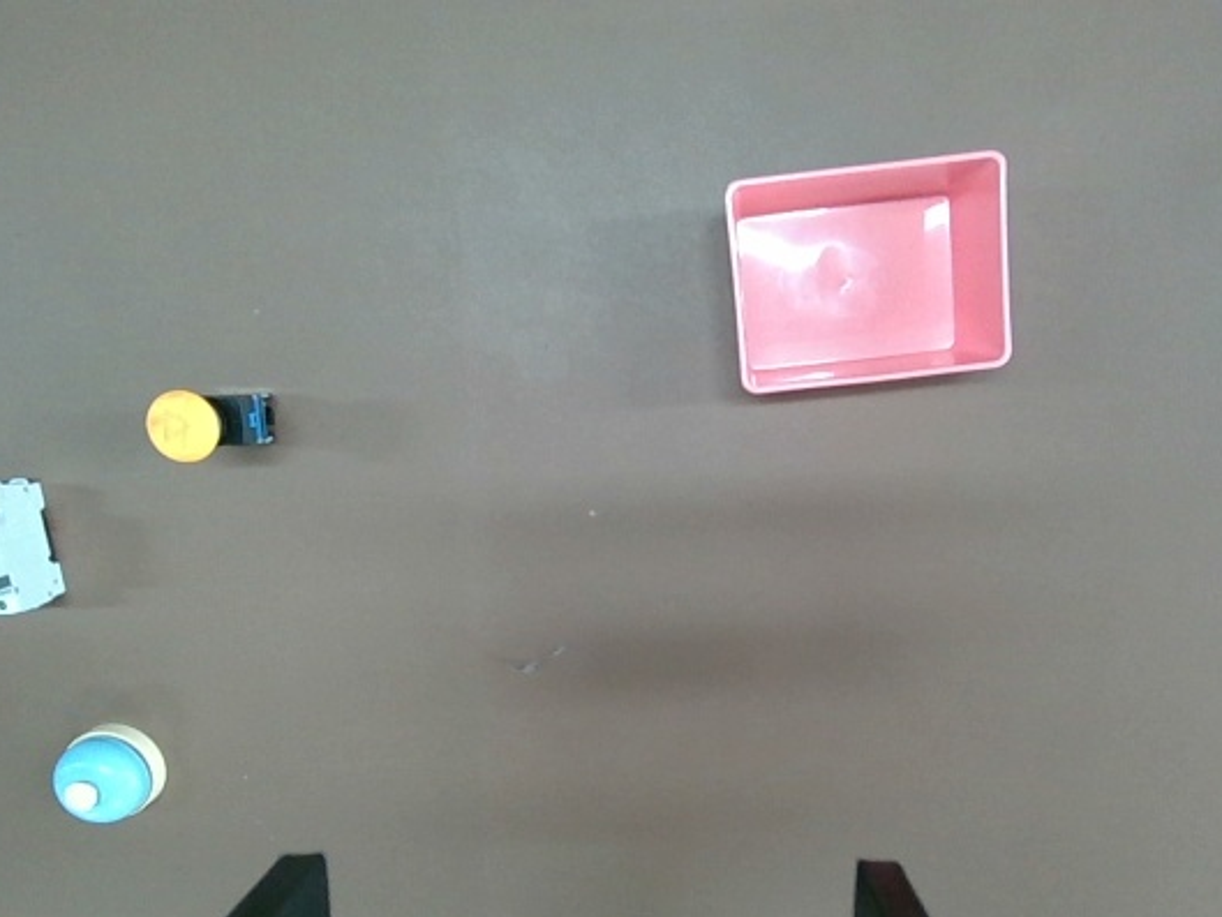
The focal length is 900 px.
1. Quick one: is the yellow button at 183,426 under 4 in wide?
Yep
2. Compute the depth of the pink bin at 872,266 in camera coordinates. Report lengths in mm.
529 mm
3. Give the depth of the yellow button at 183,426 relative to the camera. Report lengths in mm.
479 mm
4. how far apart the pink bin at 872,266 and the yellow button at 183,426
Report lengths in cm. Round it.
40 cm
